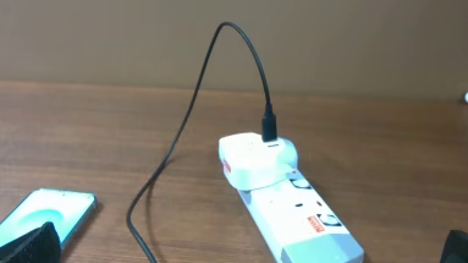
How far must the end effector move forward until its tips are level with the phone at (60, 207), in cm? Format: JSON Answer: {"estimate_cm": 22.2}
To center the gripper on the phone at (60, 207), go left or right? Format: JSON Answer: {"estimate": "left"}
